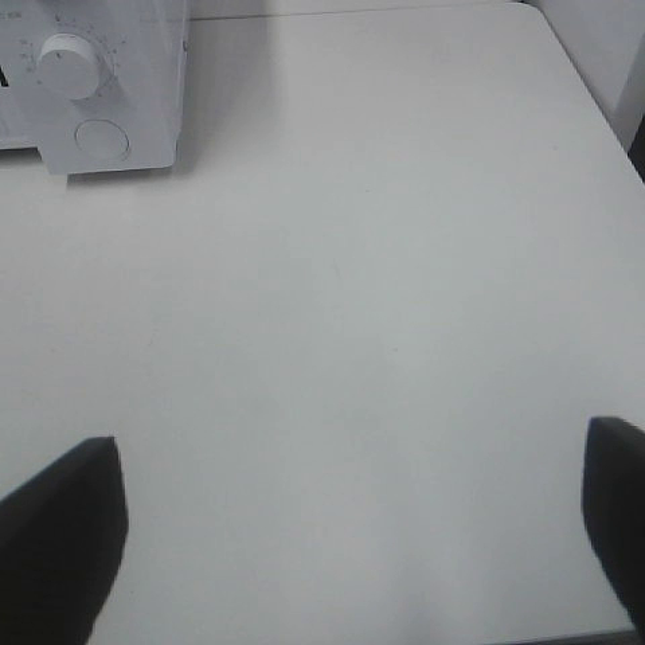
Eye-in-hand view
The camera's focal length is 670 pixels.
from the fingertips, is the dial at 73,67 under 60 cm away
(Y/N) Y.
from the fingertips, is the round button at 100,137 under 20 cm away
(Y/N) N.
